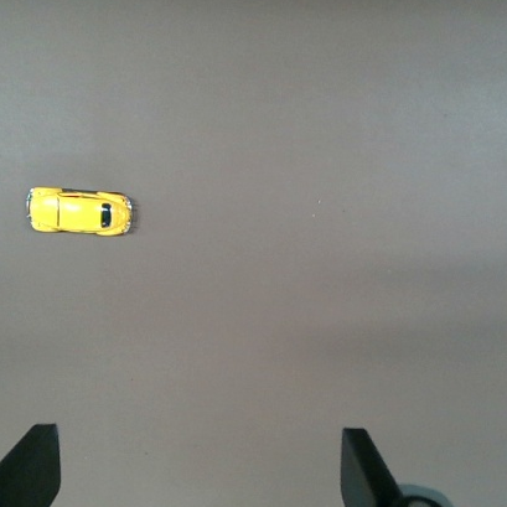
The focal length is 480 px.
Fingertips: closer than 66 centimeters to the yellow beetle car?
Answer: Yes.
